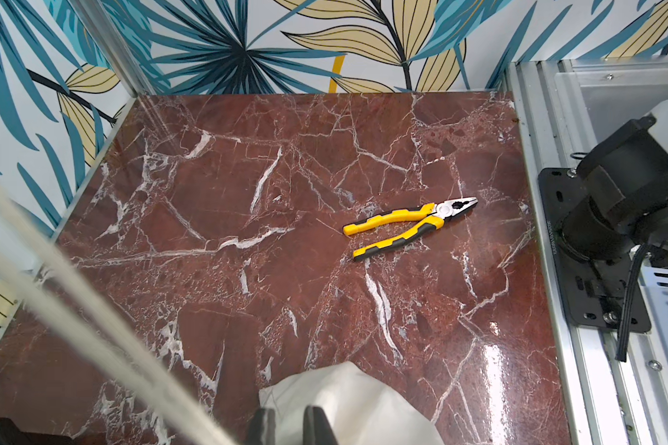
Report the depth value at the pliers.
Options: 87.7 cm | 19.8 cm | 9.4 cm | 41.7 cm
41.7 cm
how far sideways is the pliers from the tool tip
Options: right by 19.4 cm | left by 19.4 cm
right by 19.4 cm
